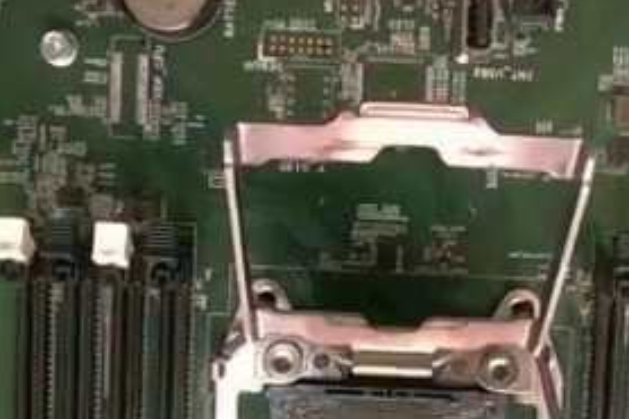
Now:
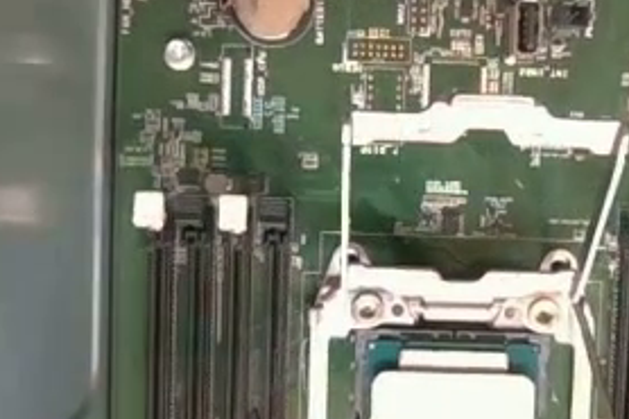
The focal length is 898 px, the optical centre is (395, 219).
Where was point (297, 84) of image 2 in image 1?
[202, 86]
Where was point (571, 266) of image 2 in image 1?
[533, 311]
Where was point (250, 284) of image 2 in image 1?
[142, 327]
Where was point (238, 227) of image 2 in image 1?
[118, 261]
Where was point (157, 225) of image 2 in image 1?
[20, 257]
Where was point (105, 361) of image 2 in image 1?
out of view
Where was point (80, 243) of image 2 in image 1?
out of view
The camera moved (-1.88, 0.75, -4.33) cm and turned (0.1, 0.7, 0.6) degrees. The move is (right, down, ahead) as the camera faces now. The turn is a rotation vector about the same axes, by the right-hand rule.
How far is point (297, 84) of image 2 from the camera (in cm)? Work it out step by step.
In image 1: (202, 86)
Lens distortion: small
Corrected for the turn = (202, 86) rotated by (-0.1, -0.7, -0.6) degrees = (189, 89)
Shift in x = 189 − 297 = -108 px
Pixels from centre = 189 − 395 = -206 px
Depth = (focal length × move right − pixels from centre × move ahead) / shift = (898 × (-1.88) − (-206) × (-4.33)) / (-108) = (-1688.24 − 891.98) / (-108) = -2580.22 / (-108) = 23.9 cm
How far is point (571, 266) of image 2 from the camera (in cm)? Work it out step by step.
In image 1: (533, 311)
Lens distortion: small
Corrected for the turn = (533, 311) rotated by (-0.1, -0.7, -0.6) degrees = (523, 311)
Shift in x = 523 − 571 = -48 px
Pixels from centre = 523 − 395 = 128 px
Depth = (focal length × move right − pixels from centre × move ahead) / shift = (898 × (-1.88) − 128 × (-4.33)) / (-48) = (-1688.24 − (-554.24)) / (-48) = -1134 / (-48) = 23.6 cm
